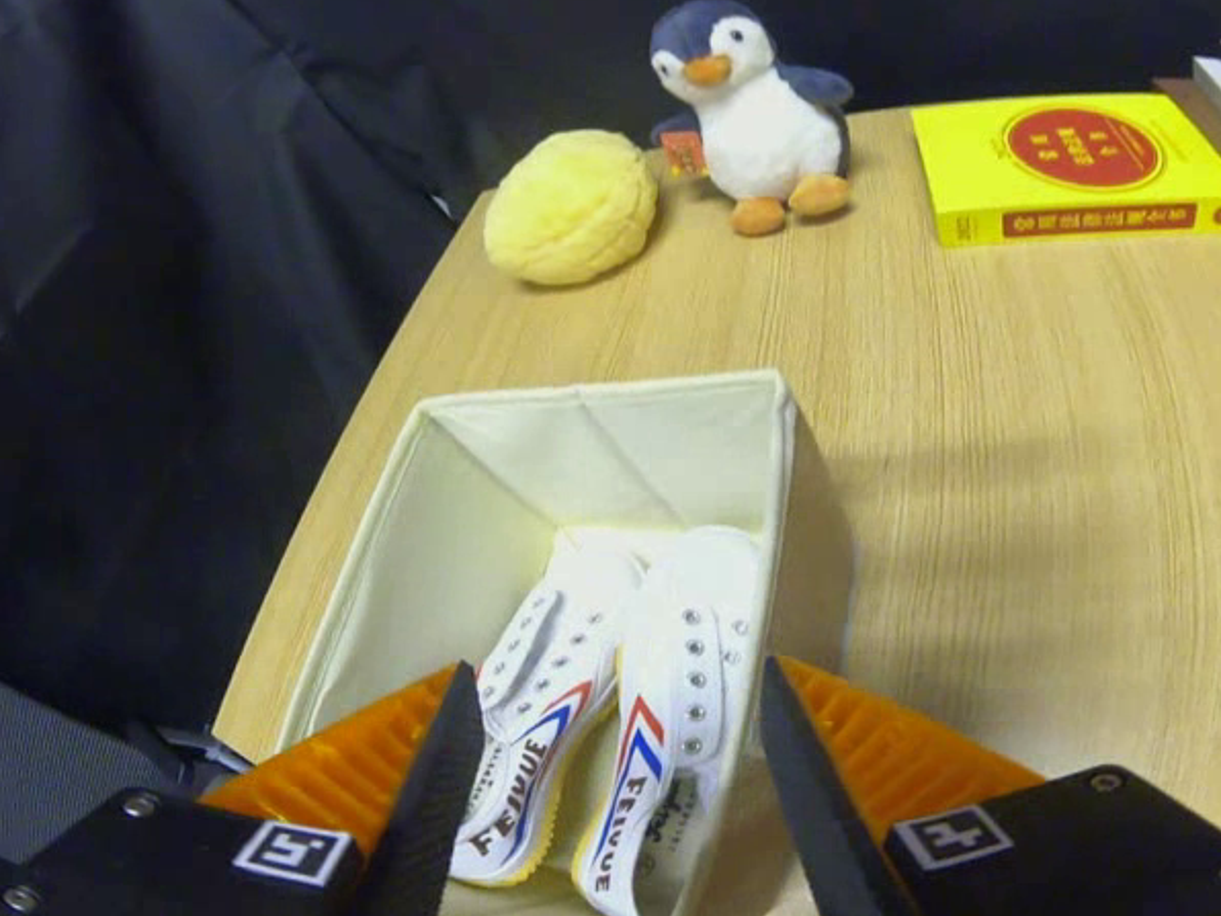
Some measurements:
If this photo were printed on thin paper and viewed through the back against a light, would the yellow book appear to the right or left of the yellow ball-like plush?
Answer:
left
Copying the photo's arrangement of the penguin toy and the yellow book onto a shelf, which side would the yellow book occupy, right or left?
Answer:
right
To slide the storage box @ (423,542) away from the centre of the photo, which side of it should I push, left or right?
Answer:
right
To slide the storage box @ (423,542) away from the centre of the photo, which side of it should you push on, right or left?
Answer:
right
